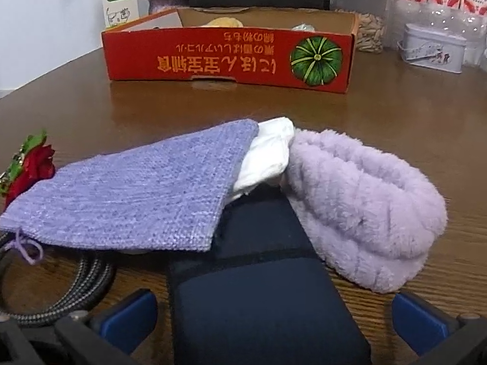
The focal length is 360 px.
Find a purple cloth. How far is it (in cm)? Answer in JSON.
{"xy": [370, 213], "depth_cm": 15.1}
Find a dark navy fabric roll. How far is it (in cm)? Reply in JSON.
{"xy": [260, 314], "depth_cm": 13.3}
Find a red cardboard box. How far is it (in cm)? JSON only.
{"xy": [165, 46], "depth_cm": 40.1}
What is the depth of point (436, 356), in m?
0.068
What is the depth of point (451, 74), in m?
0.515
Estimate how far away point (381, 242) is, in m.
0.152
